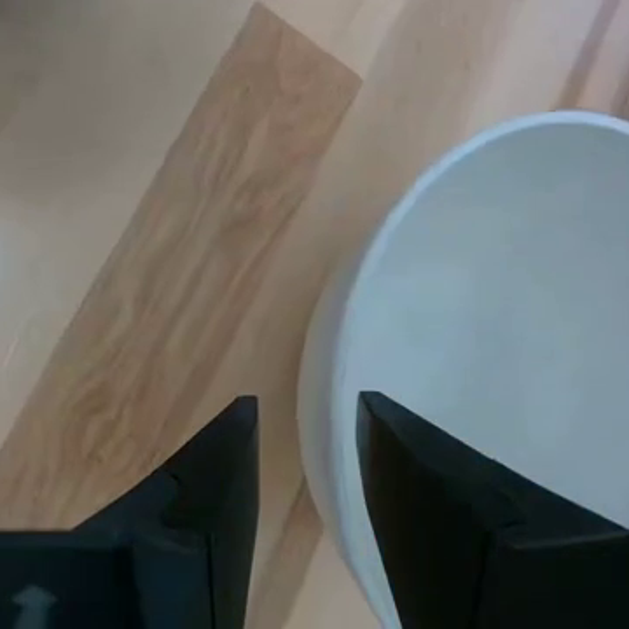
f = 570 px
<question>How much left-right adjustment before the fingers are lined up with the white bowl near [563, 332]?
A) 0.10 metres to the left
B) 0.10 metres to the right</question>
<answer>B</answer>
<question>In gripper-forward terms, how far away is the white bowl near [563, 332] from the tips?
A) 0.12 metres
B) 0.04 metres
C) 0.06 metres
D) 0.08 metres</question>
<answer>D</answer>
